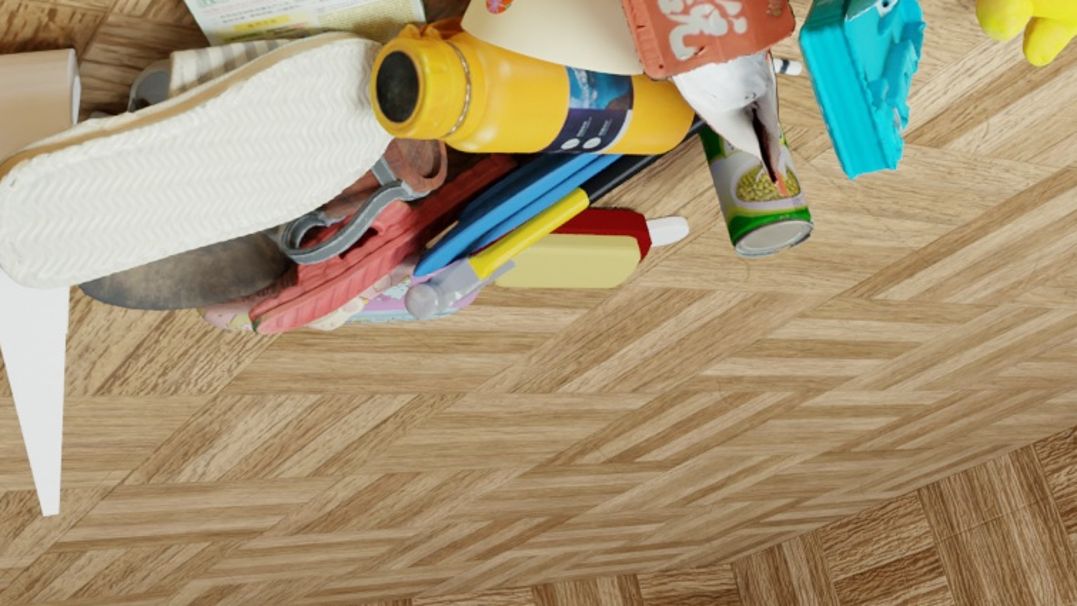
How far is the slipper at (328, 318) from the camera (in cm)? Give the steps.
Edges: (203, 319), (413, 241)
Actual size across the view: about 18.8 cm
Size in pixels = sqrt((413 - 203)^2 + (319 - 241)^2) = 224 px
Focal length: about 1310 px
Distance from the camera = focal length * actual size / size in pixels = 1310 * 18.8 / 224 = 109.9 cm
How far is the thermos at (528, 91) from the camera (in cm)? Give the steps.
Edges: (373, 66), (690, 132)
Actual size across the view: about 21.2 cm
Size in pixels = sqrt((690 - 373)^2 + (132 - 66)^2) = 324 px
Distance from the camera = focal length * actual size / size in pixels = 1310 * 21.2 / 324 = 85.7 cm
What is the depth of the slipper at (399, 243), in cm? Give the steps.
Edges: (254, 331), (511, 157)
Actual size across the view: about 24.3 cm
Size in pixels = sqrt((511 - 254)^2 + (331 - 157)^2) = 310 px
Distance from the camera = focal length * actual size / size in pixels = 1310 * 24.3 / 310 = 102.7 cm
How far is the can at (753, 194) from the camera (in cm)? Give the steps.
Edges: (708, 127), (748, 257)
Actual size across the view: about 11.1 cm
Size in pixels = sqrt((748 - 708)^2 + (257 - 127)^2) = 136 px
Distance from the camera = focal length * actual size / size in pixels = 1310 * 11.1 / 136 = 106.9 cm
